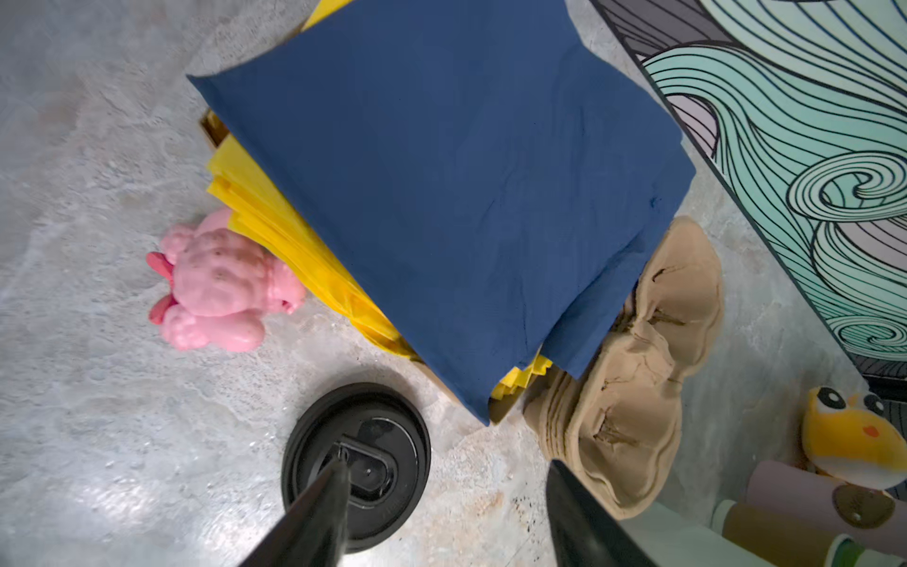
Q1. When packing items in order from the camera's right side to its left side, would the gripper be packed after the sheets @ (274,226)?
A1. No

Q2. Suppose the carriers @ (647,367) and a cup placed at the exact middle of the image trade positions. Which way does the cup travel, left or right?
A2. Right

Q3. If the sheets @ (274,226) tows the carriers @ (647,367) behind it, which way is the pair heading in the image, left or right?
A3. Left

